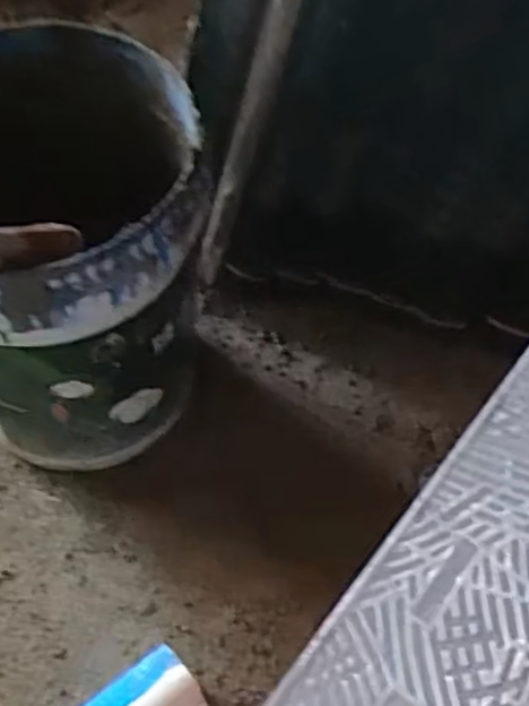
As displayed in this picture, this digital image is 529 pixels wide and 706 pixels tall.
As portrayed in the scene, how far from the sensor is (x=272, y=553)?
86.8cm

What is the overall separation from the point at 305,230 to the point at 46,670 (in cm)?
54.1

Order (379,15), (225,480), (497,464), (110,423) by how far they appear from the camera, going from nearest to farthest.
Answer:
1. (497,464)
2. (379,15)
3. (110,423)
4. (225,480)

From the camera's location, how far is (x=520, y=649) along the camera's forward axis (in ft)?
1.535

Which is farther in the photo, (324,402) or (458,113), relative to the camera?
(324,402)

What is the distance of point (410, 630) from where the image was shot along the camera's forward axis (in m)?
0.473

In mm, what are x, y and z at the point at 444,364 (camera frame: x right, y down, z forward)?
(213, 16, 975)

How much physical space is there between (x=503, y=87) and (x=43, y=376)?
0.461 m

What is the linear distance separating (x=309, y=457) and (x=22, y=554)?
0.345 meters

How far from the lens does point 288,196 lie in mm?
872

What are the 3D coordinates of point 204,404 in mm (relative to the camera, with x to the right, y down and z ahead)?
(-73, 62, 952)

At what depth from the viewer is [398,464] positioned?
0.938m

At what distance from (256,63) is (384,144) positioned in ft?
0.469

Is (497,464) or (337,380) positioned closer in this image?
(497,464)

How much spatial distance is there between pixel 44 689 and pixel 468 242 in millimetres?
631

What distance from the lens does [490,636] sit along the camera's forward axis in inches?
18.60

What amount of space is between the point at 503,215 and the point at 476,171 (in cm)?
6.7

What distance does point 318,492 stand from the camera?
3.011 feet

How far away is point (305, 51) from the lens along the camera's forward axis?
705 mm

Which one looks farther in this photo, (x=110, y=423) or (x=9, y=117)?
(x=110, y=423)

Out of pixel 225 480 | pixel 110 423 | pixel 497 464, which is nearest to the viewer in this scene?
pixel 497 464

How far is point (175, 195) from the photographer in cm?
62.8

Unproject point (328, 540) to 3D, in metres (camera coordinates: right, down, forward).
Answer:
(0.070, 0.209, 0.885)
